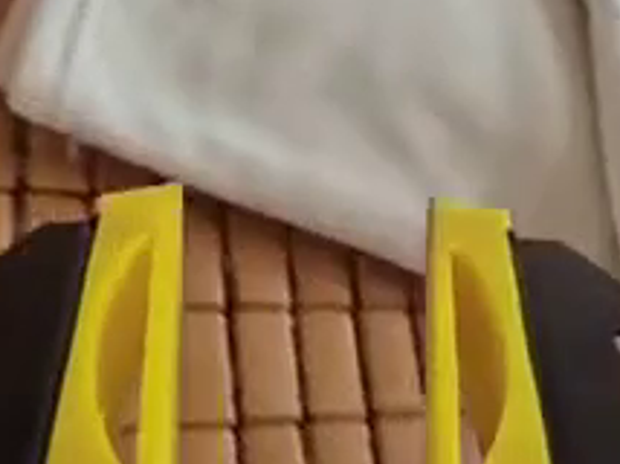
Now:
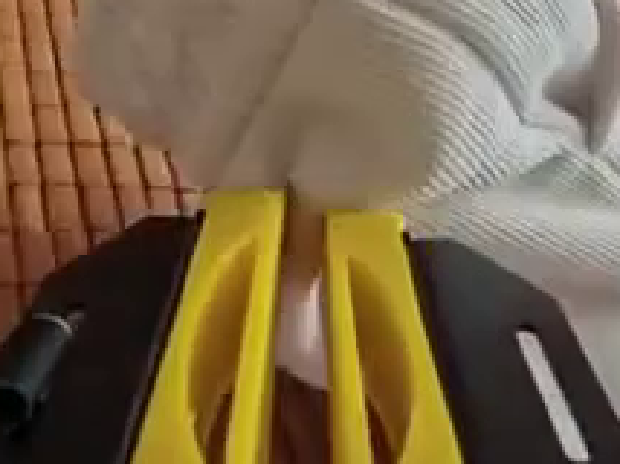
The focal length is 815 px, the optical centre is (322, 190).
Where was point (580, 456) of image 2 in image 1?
on the gripper
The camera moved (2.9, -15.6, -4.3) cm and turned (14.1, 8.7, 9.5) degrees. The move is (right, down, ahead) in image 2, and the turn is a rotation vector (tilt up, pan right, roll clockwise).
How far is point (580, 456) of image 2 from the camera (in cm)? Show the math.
In image 1: it moves with the camera, so can't triangulate
Depth ~ 8.2 cm
